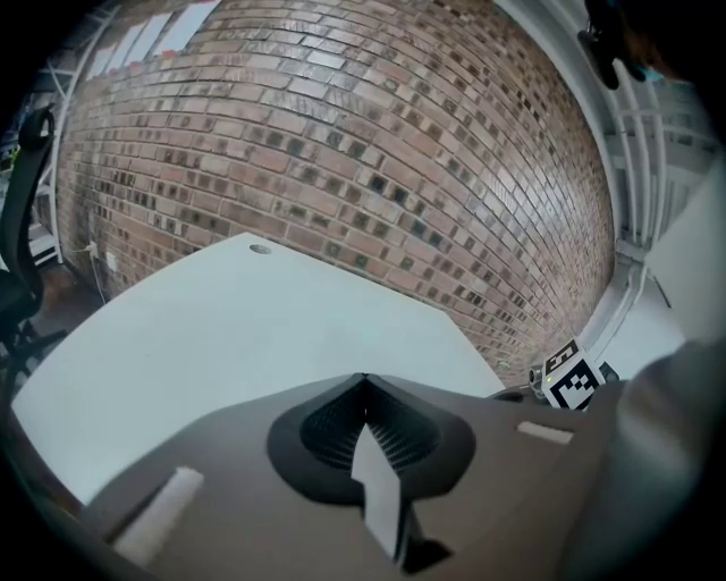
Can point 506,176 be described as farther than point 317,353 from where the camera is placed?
Yes

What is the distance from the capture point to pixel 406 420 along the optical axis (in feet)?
0.216

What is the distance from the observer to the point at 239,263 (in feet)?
1.007

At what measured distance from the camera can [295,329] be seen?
24.1 cm

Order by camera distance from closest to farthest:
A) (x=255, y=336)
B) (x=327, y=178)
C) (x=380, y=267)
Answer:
(x=255, y=336)
(x=327, y=178)
(x=380, y=267)

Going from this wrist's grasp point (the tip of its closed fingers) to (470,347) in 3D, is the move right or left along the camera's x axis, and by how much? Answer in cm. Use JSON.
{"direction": "right", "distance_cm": 34.1}

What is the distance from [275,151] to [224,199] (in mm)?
214

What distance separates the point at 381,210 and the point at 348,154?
0.622 ft

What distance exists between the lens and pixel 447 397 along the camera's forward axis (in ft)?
0.225

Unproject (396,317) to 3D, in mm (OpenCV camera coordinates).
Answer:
(89, 72, 433)

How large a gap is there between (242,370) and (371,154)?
56.4 cm

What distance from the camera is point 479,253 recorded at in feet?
1.981

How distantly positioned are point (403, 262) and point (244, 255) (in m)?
0.477

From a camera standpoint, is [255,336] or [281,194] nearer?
[255,336]

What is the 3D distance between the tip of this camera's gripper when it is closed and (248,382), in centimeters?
13.4

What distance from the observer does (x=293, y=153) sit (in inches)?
15.29

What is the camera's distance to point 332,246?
529mm

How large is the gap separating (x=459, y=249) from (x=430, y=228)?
0.155 m

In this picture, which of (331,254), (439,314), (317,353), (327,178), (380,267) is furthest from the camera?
(439,314)

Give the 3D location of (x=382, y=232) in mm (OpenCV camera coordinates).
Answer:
(66, -182, 527)

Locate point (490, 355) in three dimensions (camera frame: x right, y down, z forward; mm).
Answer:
(875, 455, 964)

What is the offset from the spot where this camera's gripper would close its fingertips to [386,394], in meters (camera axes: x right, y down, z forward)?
(0.005, 0.002, -0.029)

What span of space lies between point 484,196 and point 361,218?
0.465 m

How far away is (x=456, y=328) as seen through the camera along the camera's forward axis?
58.2 cm

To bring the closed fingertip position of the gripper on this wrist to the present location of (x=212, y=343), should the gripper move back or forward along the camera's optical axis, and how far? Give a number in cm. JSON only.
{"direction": "forward", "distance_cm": 4.4}

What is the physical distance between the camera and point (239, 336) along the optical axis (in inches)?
7.18

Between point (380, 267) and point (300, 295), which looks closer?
point (300, 295)
